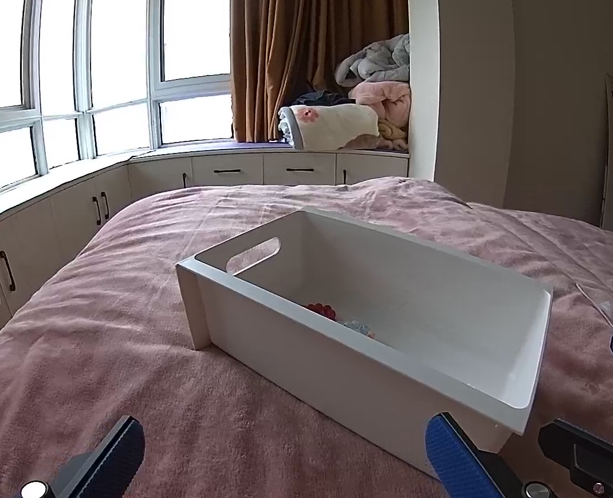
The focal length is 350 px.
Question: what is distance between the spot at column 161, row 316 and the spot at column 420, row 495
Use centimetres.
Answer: Approximately 31.9 cm

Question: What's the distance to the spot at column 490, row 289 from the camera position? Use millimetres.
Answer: Approximately 293 mm

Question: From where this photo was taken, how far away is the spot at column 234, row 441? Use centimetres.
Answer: Approximately 22.4 cm

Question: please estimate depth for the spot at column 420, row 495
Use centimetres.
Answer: Approximately 18.7 cm

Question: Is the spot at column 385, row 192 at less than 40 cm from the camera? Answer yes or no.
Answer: No

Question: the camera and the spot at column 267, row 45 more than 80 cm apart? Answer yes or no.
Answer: Yes

